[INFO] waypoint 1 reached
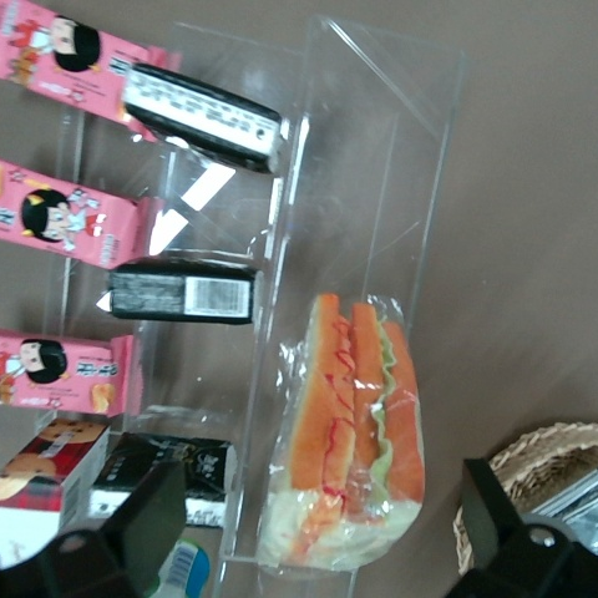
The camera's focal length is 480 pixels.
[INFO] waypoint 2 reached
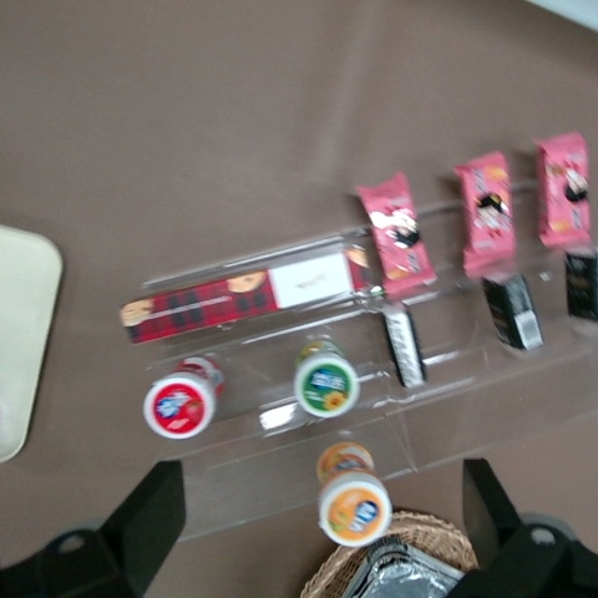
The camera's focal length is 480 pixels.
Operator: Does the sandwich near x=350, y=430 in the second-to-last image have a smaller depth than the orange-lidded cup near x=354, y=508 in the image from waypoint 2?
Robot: yes
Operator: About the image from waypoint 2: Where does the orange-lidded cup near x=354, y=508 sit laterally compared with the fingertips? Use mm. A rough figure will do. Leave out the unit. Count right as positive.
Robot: 6
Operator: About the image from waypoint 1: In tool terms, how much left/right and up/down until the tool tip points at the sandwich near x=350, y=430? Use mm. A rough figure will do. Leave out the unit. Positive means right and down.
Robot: (7, -2)
